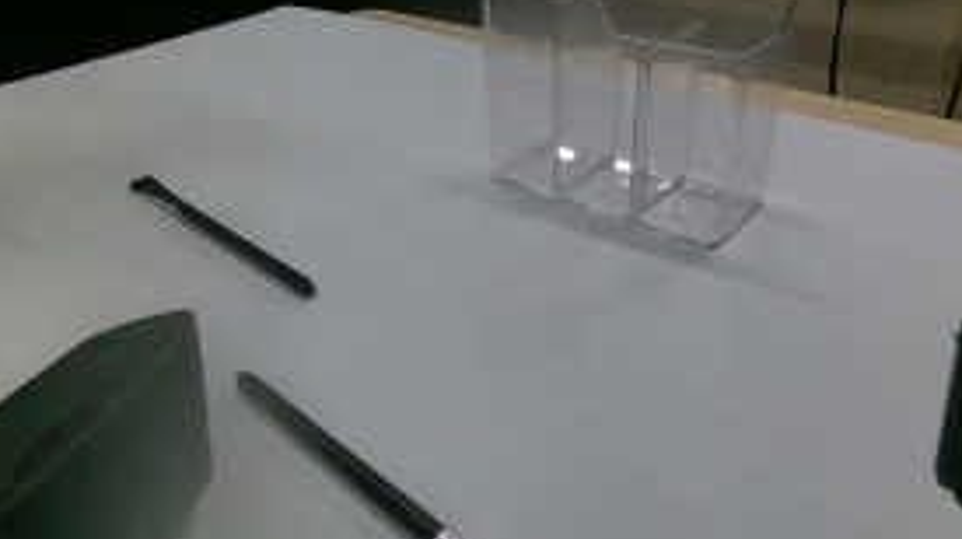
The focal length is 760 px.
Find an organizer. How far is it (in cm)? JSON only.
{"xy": [634, 50], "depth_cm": 30.8}
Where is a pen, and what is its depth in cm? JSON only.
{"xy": [145, 187], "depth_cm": 38.2}
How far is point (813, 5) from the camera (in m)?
1.417
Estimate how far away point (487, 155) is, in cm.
42.0
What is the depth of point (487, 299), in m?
0.304
